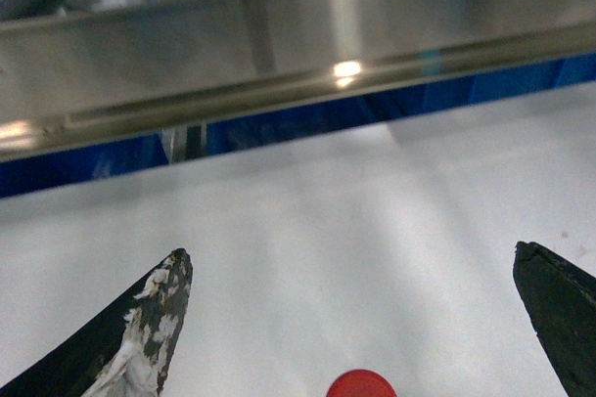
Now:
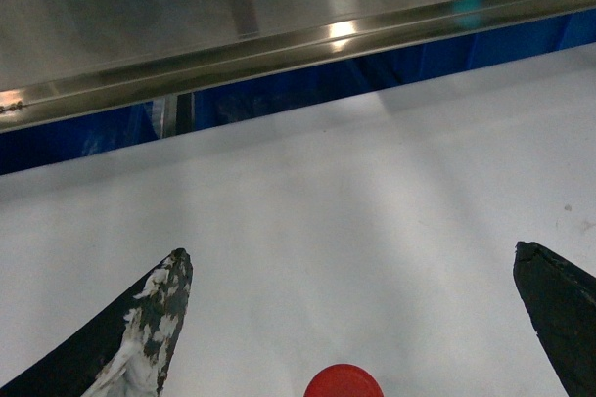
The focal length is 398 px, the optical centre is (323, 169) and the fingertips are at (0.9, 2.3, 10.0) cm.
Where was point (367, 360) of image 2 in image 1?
[379, 371]
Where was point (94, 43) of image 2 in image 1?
[116, 79]
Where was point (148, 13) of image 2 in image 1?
[168, 54]
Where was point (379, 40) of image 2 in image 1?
[384, 79]
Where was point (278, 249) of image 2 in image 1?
[292, 267]
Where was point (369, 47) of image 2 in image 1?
[375, 84]
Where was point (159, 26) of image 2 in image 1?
[177, 65]
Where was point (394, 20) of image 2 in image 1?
[398, 61]
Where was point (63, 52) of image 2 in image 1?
[86, 86]
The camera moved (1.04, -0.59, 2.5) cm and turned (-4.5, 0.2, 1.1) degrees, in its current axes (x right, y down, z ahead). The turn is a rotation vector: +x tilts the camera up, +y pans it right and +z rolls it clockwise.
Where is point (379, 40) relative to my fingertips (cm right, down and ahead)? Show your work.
In image 1: (384, 79)
Lens distortion: small
With the camera's turn undone = (384, 79) rotated by (4.5, -0.2, -1.1) degrees = (382, 44)
Shift in y = 44 - 40 = 4 px, too small to triangulate
Depth ~ 30.8 cm
Right of the camera = (x - centre x) * depth / focal length = (379 - 323) * 30.8 / 398 = 4.3 cm
Down from the camera = (y - centre y) * depth / focal length = (40 - 169) * 30.8 / 398 = -10.0 cm
From the fingertips = (right, down, depth) - fingertips = (4.3, -10.0, 30.8) - (0.9, 2.3, 10.0) = (3.4, -12.3, 20.8) cm
Between the fingers? no
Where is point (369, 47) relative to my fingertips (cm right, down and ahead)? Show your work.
In image 1: (375, 84)
Lens distortion: small
With the camera's turn undone = (375, 84) rotated by (4.5, -0.2, -1.1) degrees = (373, 50)
Shift in x = 373 - 369 = 4 px, too small to triangulate
Depth ~ 30.9 cm
Right of the camera = (x - centre x) * depth / focal length = (369 - 323) * 30.9 / 398 = 3.6 cm
Down from the camera = (y - centre y) * depth / focal length = (47 - 169) * 30.9 / 398 = -9.5 cm
From the fingertips = (right, down, depth) - fingertips = (3.6, -9.5, 30.9) - (0.9, 2.3, 10.0) = (2.7, -11.8, 20.9) cm
Between the fingers? no
